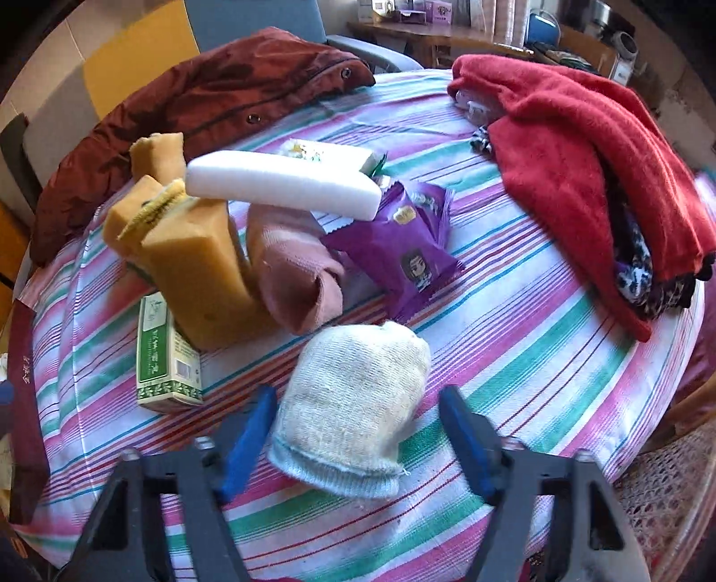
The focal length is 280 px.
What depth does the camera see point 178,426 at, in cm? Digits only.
13.7
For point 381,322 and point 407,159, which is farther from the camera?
point 407,159
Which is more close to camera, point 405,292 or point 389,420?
point 389,420
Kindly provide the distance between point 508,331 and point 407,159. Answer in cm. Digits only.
16.7
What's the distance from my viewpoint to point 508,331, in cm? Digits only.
14.4
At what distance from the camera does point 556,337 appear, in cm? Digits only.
13.9
